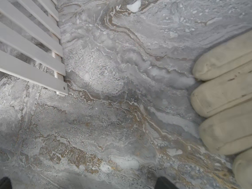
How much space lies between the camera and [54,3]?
28.9 cm

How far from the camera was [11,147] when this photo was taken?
10.10 inches

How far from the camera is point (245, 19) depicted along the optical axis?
21.9 centimetres

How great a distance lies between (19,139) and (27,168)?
5.8 cm

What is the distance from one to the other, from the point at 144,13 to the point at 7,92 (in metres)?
0.318

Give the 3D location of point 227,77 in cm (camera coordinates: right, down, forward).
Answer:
(10.5, -1.6, 20.0)

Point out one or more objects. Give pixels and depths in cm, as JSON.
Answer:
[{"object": "cream glove", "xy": [248, 100], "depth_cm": 19.4}]

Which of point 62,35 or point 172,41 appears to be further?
point 62,35

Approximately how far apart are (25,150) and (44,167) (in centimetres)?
5.6

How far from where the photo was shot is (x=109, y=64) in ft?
0.815

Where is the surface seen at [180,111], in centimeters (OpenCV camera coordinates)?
(6.5, 2.0, 21.3)

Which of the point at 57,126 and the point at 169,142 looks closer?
the point at 169,142

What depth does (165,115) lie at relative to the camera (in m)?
0.216

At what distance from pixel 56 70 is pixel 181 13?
0.654ft

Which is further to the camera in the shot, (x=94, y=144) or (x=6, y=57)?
(x=94, y=144)

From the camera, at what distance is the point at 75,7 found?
0.941 ft

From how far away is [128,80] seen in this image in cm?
23.7

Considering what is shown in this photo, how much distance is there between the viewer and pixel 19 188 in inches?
9.25
